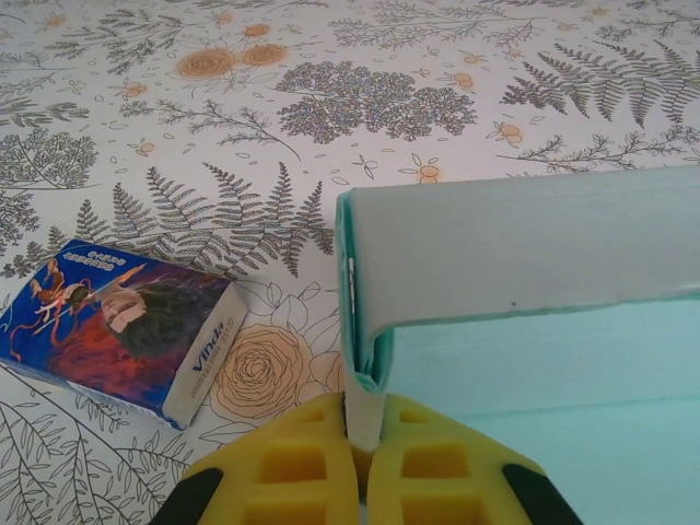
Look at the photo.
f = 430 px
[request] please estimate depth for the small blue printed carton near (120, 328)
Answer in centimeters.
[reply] 14.6 cm
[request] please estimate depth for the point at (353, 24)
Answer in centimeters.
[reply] 33.1 cm
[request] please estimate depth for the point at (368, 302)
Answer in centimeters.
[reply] 6.4 cm
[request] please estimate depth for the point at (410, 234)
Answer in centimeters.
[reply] 7.1 cm
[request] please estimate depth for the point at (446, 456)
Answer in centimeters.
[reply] 7.0 cm
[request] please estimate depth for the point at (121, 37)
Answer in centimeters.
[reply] 32.8 cm
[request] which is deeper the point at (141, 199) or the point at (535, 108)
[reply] the point at (535, 108)
